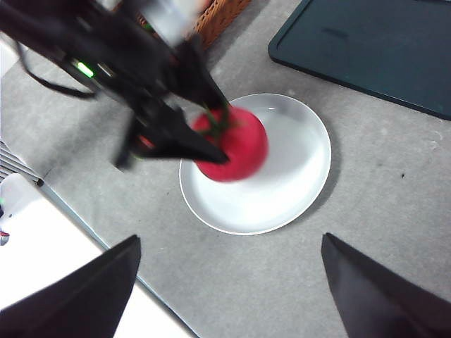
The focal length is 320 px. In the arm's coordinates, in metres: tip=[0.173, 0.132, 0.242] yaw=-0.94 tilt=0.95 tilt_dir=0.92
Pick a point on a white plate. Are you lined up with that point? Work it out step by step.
White plate: at (256, 204)
Spot straight below the gripper: (316, 310)
Error right in the image ~ -0.052 m
Error up in the image ~ 0.111 m
Image right, in the arm's axes = (cos(yaw), sin(yaw)) = (cos(-0.94), sin(-0.94)) = (0.590, -0.808)
Image up, in the arm's axes = (-sin(yaw), cos(yaw)) = (0.808, 0.590)
Move = error right * image right + error up * image up = -0.052 * (0.590, -0.808) + 0.111 * (0.808, 0.590) = (0.059, 0.108) m
Target = tip + move = (0.173, 0.132) + (0.059, 0.108) = (0.232, 0.240) m
Distance to move = sqrt(0.059**2 + 0.108**2) = 0.123 m
Lined up (within 0.02 m)? 0.123 >= 0.02, so no
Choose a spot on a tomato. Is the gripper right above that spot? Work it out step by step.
Tomato: at (243, 141)
Spot straight below the gripper: (316, 310)
Error right in the image ~ -0.037 m
Error up in the image ~ 0.138 m
Image right, in the arm's axes = (cos(yaw), sin(yaw)) = (cos(-0.94), sin(-0.94)) = (0.590, -0.808)
Image up, in the arm's axes = (-sin(yaw), cos(yaw)) = (0.808, 0.590)
Move = error right * image right + error up * image up = -0.037 * (0.590, -0.808) + 0.138 * (0.808, 0.590) = (0.090, 0.111) m
Target = tip + move = (0.173, 0.132) + (0.090, 0.111) = (0.263, 0.243) m
Distance to move = sqrt(0.090**2 + 0.111**2) = 0.143 m
Lined up (within 0.02 m)? 0.143 >= 0.02, so no
